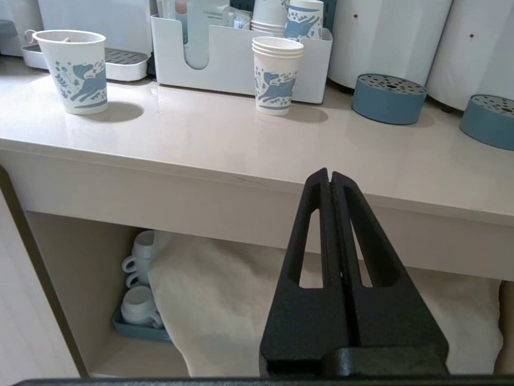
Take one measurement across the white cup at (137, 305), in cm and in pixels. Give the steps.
Actual size ≈ 7.9 cm
Edge pixels: (131, 288), (144, 325)
Size in pixels = √((144 - 131)² + (325 - 288)²) = 39 px
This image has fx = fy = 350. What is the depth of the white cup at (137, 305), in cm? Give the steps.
Distance from the camera = focal length · actual size / size in pixels = 350 · 7.9 / 39 = 70.9 cm
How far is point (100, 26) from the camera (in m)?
0.601
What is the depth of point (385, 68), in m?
0.626
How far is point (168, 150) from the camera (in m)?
0.399
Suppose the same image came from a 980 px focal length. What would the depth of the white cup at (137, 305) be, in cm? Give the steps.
Distance from the camera = focal length · actual size / size in pixels = 980 · 7.9 / 39 = 198.5 cm
